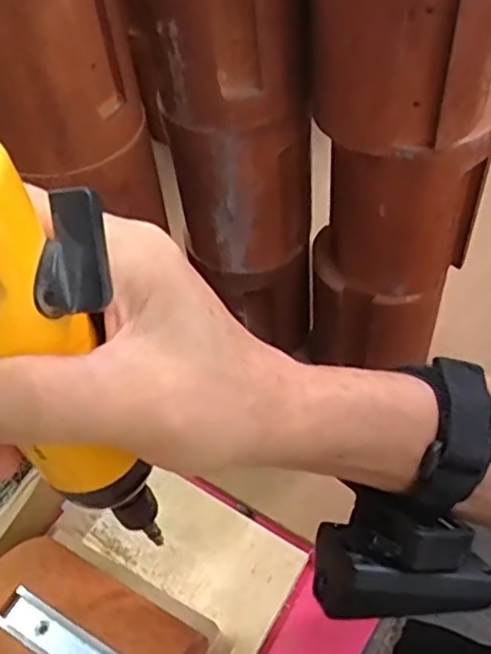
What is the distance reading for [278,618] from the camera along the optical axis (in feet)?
1.180

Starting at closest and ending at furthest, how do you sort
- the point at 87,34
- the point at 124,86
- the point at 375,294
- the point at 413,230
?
the point at 87,34 < the point at 124,86 < the point at 413,230 < the point at 375,294

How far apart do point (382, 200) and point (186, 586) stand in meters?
0.242

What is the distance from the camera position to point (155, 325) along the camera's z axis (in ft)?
0.582

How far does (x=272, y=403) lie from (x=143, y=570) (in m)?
0.221

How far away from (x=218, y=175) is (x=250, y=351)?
15.1 cm

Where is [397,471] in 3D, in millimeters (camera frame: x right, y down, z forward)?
(57, 55, 245)

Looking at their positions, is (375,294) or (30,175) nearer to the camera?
(30,175)

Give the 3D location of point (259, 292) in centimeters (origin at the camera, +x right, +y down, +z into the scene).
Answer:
(0.9, -2.2, 40.3)

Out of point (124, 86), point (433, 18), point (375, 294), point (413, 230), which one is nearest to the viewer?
point (433, 18)

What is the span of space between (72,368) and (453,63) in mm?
189

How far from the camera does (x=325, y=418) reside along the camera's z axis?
0.218 m

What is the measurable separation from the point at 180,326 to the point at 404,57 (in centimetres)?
14.6

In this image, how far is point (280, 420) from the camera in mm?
206

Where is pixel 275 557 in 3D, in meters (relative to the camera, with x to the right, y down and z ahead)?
(0.017, 0.136, 0.377)

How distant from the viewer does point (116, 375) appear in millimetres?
164

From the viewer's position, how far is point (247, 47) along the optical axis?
0.273 m

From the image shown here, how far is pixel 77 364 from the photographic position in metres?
0.160

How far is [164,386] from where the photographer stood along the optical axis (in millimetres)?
170

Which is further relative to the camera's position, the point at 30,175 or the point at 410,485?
the point at 30,175

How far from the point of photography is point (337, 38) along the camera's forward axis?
25.2 cm

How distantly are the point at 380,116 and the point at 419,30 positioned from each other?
0.130 ft

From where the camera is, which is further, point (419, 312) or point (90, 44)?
point (419, 312)
